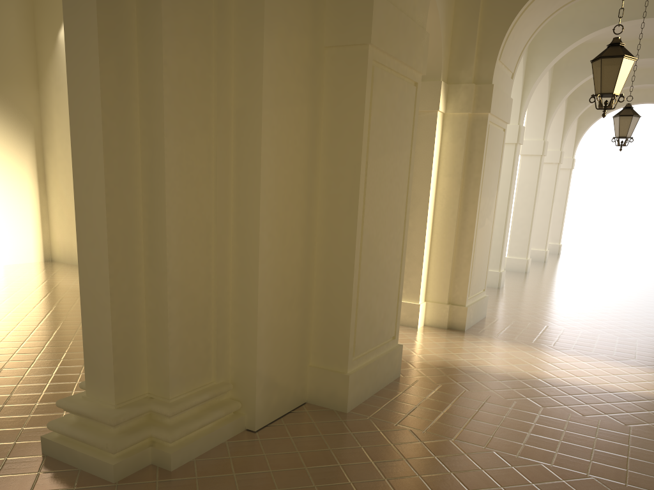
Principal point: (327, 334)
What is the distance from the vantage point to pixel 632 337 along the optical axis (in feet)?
32.6

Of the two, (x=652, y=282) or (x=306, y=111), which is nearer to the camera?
(x=306, y=111)

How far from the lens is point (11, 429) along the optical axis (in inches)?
202

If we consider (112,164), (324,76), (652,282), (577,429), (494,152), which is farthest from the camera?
(652,282)

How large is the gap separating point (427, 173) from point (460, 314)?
246 centimetres

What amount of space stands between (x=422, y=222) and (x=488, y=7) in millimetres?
3356

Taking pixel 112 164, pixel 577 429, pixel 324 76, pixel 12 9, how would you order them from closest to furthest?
pixel 112 164 → pixel 324 76 → pixel 577 429 → pixel 12 9

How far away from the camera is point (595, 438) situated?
5.64 m

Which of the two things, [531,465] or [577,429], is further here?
[577,429]

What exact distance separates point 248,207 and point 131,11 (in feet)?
5.41

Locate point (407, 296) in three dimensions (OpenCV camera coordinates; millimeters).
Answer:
(1410, -660, 9760)

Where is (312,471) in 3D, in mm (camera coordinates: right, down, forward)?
(-120, 1146, 4672)

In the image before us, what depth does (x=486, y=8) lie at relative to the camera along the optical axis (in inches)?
339

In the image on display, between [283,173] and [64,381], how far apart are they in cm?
354

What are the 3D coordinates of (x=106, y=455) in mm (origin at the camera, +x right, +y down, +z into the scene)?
(-1741, 959, 4426)

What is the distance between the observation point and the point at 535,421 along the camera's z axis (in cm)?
597

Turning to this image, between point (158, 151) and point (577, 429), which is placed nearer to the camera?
point (158, 151)

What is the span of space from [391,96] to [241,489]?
4.08 meters

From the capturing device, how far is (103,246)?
13.9 feet

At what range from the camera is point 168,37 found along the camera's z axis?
4057mm

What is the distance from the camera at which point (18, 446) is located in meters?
4.81

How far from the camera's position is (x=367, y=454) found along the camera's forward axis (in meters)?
5.02

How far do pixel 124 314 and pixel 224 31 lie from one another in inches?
94.8
